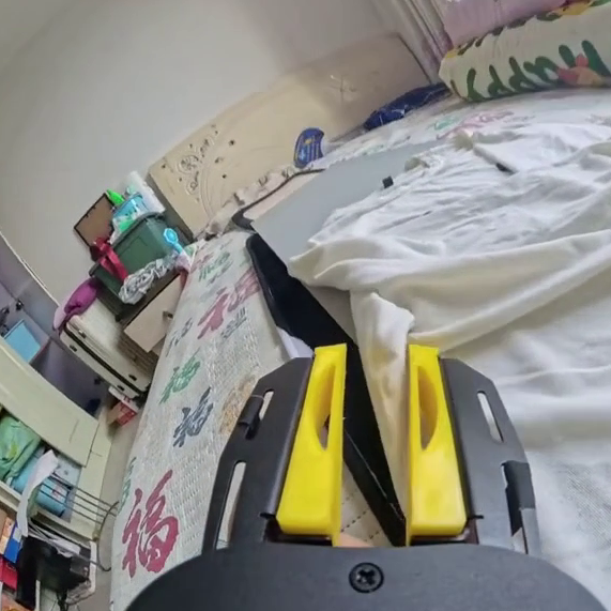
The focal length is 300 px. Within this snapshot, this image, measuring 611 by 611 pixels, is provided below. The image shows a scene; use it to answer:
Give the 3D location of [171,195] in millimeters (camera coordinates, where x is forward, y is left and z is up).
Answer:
(2153, 1036, 836)

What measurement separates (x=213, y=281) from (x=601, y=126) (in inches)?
43.13

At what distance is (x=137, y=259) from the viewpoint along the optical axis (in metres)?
1.921

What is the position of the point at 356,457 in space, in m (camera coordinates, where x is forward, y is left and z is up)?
(0.189, -0.032, -0.105)

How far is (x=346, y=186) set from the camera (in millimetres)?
815

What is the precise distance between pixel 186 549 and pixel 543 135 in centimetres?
73.9

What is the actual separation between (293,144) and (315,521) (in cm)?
244.1

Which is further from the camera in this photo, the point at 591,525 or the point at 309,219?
the point at 309,219

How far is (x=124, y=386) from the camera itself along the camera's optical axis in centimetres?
216.8

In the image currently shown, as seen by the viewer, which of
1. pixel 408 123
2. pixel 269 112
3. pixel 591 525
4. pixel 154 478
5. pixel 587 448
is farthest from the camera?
pixel 269 112

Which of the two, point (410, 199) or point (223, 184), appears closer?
point (410, 199)

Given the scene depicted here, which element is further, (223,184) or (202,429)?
(223,184)

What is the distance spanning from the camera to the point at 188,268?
1710 mm

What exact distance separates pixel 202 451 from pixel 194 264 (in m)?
1.425

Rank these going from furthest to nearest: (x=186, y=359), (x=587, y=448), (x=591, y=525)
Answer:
(x=186, y=359) → (x=587, y=448) → (x=591, y=525)

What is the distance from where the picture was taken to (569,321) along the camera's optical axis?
0.465ft

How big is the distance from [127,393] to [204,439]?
2.337 metres

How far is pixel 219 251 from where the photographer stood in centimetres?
142.2

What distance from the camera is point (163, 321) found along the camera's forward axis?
182.2 centimetres

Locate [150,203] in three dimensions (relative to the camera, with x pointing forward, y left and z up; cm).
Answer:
(206.7, 116.5, 75.4)

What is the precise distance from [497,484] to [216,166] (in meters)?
2.457

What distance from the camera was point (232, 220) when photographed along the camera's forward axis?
170.4 centimetres

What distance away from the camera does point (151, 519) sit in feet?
0.954
